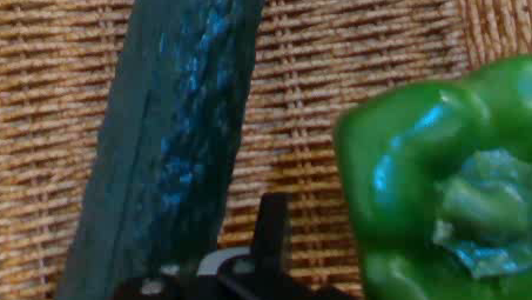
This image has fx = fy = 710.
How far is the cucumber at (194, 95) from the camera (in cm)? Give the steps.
Physical size ≈ 3.7 cm
Edge pixels: (115, 76), (244, 108)
Size in the image = √((244 − 115)² + (108 − 76)²) = 133 px
Depth = focal length × physical size ÷ size in the image = 710 × 3.7 ÷ 133 = 19.8 cm
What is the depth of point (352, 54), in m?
0.24
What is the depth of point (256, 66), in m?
0.24
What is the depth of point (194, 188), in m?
0.19
